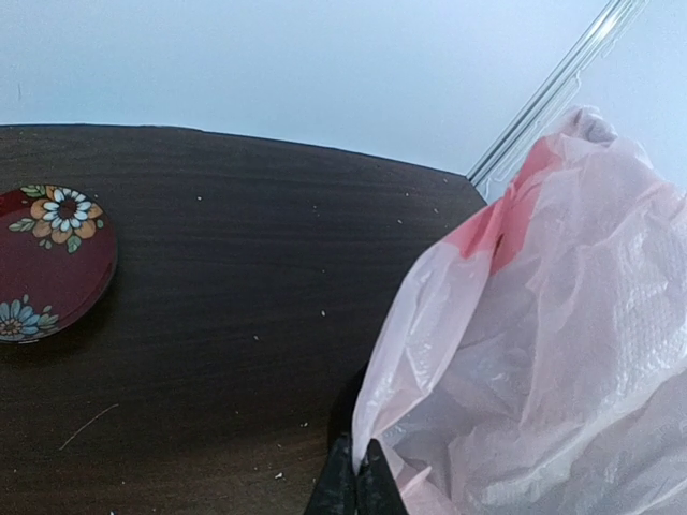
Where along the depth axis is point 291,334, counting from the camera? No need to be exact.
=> 0.31 meters.
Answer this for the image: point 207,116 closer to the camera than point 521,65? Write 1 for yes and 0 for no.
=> 1
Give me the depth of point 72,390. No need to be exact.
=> 0.19 meters.
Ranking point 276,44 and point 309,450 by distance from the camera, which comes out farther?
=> Point 276,44.
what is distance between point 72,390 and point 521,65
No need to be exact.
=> 0.81 meters.
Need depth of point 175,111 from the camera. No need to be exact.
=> 0.40 meters.
